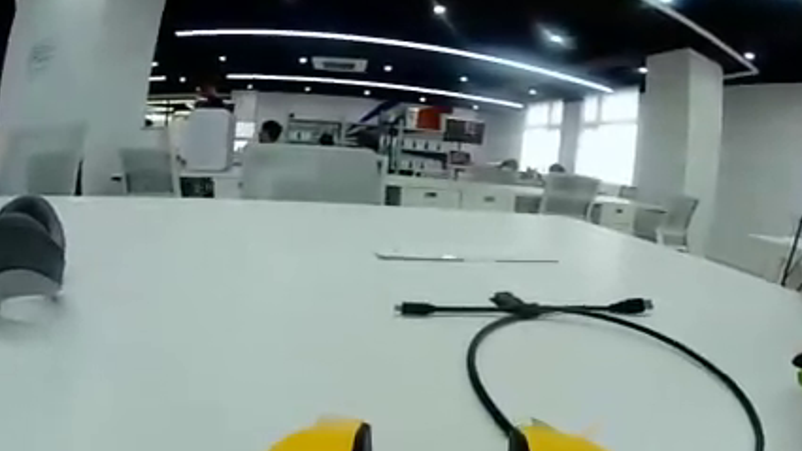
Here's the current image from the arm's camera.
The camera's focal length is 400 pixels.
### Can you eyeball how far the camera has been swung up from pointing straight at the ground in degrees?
~81 deg

